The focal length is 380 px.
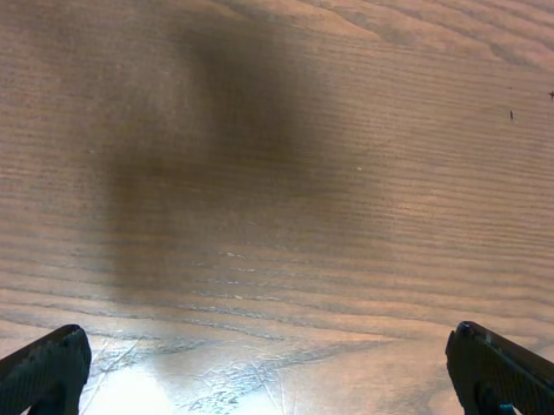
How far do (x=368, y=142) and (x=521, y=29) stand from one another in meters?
0.14

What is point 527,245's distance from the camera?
24.5 centimetres

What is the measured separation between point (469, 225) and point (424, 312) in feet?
0.20

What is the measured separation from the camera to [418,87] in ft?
0.79

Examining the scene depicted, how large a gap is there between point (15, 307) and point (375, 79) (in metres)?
0.23

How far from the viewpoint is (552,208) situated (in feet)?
0.83

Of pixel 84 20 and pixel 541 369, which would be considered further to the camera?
pixel 84 20

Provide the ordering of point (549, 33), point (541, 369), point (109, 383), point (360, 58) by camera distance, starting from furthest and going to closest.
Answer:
point (549, 33), point (360, 58), point (109, 383), point (541, 369)

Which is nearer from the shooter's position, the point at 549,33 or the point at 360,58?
the point at 360,58

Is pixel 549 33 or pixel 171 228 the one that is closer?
pixel 171 228

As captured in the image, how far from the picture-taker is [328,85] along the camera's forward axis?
226 millimetres

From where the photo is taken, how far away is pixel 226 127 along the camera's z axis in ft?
0.69

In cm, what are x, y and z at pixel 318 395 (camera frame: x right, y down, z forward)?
(2.2, 10.1, 20.5)

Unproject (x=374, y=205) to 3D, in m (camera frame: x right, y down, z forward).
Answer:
(0.057, -0.001, 0.224)

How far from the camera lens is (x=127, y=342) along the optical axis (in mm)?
187

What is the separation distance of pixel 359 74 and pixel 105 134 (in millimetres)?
149

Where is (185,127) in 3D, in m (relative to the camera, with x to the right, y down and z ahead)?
(-0.049, -0.043, 0.204)

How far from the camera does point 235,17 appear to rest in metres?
0.22

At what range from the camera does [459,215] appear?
0.24 m

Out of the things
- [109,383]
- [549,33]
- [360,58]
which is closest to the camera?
[109,383]

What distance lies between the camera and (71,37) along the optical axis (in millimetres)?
196

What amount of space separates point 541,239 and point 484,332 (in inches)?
8.11

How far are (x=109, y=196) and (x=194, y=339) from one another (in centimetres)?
8.4
